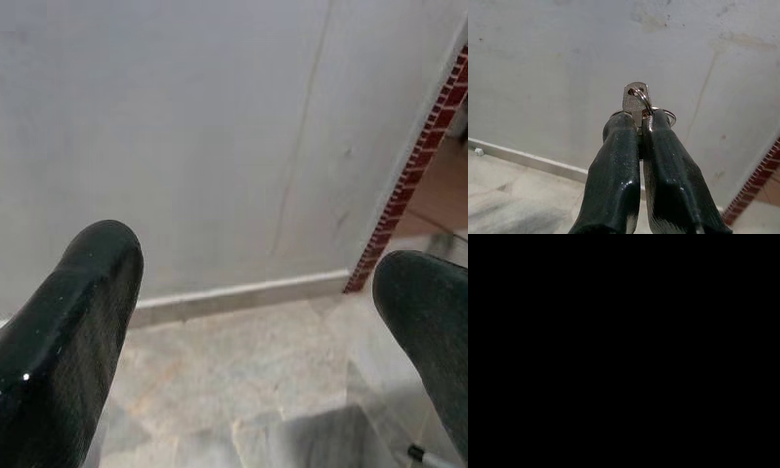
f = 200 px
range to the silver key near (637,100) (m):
0.097
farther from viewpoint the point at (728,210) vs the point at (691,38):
point at (728,210)
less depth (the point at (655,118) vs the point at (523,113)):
point at (655,118)
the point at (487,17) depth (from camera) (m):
0.806
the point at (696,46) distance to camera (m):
0.631
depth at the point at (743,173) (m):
0.814
